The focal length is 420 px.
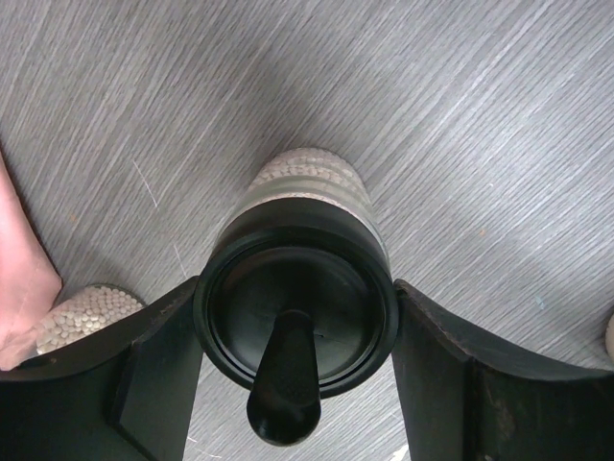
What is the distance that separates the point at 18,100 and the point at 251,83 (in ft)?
0.428

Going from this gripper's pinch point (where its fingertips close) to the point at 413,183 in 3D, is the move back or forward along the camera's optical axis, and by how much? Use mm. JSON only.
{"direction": "forward", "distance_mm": 65}

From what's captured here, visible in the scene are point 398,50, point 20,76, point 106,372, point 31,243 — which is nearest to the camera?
point 106,372

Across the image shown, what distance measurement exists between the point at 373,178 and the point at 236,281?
0.393 feet

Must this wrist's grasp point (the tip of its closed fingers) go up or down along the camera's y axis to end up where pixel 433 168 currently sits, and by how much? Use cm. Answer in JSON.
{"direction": "up", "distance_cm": 5.1}

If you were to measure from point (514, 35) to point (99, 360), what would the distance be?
0.205 m

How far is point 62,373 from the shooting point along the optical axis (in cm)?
6.2

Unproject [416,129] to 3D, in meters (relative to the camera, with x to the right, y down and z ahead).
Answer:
(0.054, -0.050, 0.205)

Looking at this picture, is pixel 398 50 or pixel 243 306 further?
pixel 398 50

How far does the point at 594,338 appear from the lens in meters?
0.232

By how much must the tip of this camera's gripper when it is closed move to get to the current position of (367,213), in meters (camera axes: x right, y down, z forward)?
(0.027, -0.026, 0.008)

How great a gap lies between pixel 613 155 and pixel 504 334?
0.109 metres

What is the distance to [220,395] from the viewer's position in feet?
0.912

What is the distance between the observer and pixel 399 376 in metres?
0.127

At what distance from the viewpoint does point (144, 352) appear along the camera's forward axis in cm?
8.6

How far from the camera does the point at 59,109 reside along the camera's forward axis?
0.730ft

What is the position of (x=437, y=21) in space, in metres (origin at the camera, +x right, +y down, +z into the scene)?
(0.059, -0.094, 0.188)

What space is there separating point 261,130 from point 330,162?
0.159ft

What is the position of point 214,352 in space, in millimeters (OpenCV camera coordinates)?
(-28, 37, 126)

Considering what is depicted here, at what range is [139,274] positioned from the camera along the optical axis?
253 mm

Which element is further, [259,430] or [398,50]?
[398,50]

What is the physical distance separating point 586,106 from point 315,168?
132mm

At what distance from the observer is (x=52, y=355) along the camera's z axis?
7.8 centimetres

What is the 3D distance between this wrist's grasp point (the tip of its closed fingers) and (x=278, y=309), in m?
0.031

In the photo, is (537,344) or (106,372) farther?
(537,344)

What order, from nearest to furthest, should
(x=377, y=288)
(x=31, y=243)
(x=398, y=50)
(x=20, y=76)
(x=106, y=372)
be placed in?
(x=106, y=372), (x=377, y=288), (x=398, y=50), (x=20, y=76), (x=31, y=243)

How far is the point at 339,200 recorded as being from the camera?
140 millimetres
